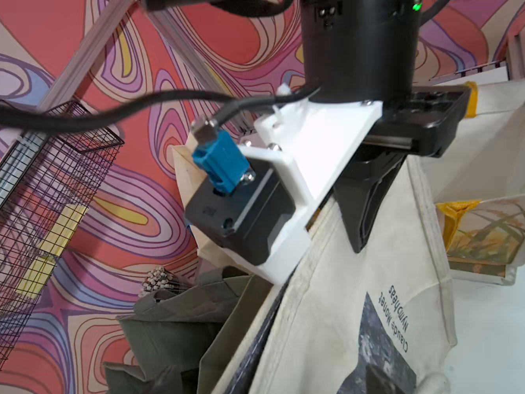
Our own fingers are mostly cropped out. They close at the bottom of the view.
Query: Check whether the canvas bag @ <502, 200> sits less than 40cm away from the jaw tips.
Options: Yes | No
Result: Yes
